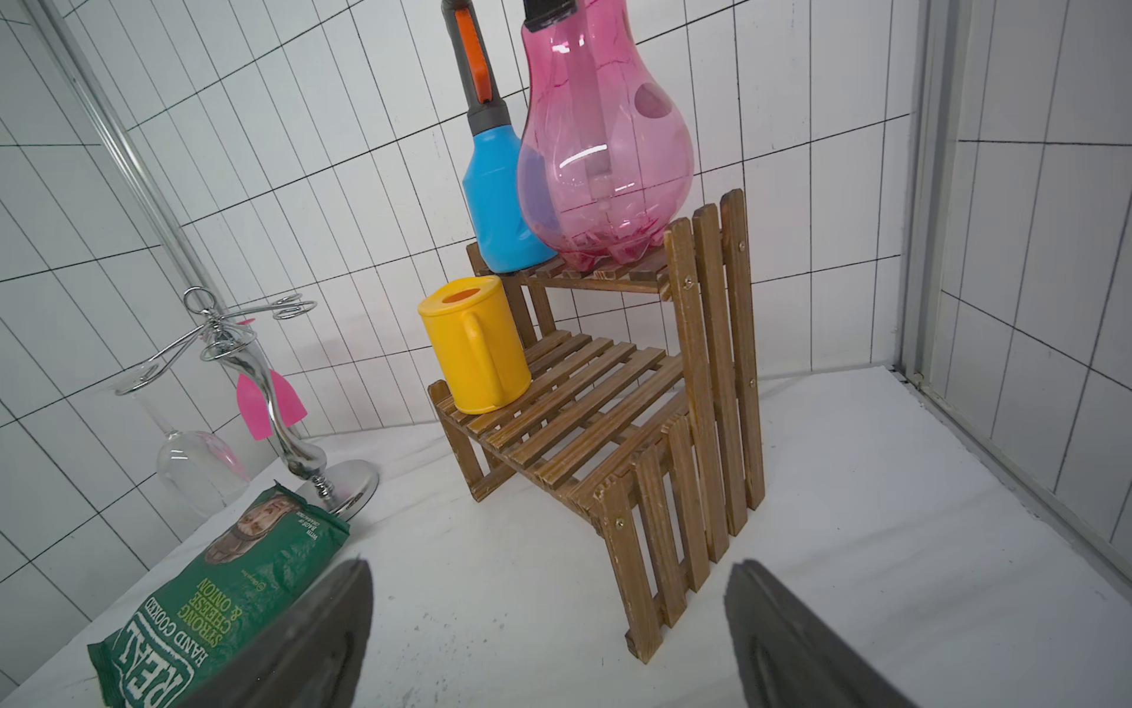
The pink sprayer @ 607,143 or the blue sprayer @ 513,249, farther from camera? The blue sprayer is the farther one.
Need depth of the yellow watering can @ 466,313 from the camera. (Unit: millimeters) Its depth is about 388 millimeters.
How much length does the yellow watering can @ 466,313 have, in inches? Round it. Around 5 inches long.
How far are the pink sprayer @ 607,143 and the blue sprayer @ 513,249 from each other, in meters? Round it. It's about 0.15 meters.
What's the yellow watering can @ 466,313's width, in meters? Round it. That'd be about 0.09 meters.
